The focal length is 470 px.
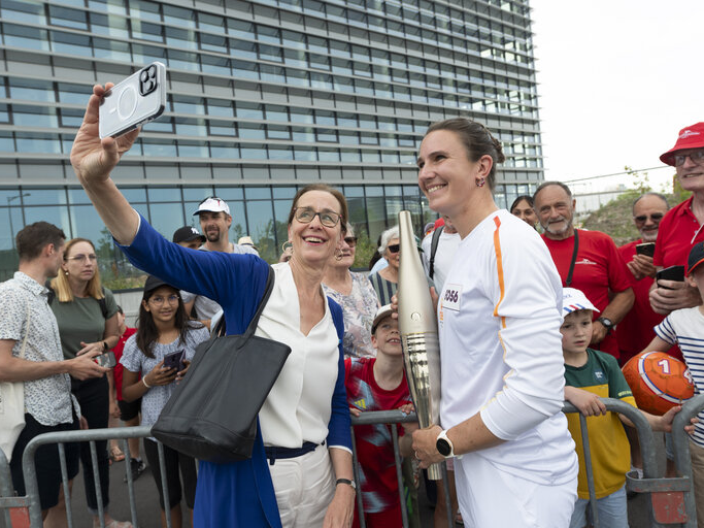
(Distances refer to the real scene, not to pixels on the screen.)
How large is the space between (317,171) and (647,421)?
111ft

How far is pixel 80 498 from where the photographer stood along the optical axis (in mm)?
4638

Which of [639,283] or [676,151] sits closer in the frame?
[676,151]

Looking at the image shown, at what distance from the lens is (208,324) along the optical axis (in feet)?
13.4

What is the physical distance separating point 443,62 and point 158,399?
46.5 meters

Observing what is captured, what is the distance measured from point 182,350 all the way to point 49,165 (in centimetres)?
2659

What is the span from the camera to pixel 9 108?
2351 cm

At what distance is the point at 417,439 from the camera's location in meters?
1.54

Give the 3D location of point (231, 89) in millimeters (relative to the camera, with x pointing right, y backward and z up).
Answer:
(-8201, -31501, 11854)

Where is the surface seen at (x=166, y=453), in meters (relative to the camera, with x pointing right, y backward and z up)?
(-1.37, -3.41, -1.40)

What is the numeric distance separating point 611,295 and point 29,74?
97.3 feet

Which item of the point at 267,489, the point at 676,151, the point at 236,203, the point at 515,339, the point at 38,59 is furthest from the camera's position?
the point at 236,203

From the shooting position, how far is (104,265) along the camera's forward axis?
2302 centimetres

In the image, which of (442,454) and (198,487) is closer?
(442,454)

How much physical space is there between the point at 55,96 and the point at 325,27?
803 inches

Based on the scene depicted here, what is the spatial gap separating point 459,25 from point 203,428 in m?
51.5

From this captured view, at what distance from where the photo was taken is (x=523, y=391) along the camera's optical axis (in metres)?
1.27

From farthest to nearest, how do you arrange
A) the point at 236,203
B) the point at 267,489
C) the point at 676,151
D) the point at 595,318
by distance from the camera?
1. the point at 236,203
2. the point at 595,318
3. the point at 676,151
4. the point at 267,489

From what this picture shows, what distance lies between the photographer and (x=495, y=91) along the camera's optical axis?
48.6 metres

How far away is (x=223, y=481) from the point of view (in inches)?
65.4

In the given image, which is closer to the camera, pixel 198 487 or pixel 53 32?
pixel 198 487

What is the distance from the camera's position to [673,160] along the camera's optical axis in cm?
298

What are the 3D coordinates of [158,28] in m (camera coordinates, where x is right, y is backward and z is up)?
(-12.25, -29.16, 14.87)
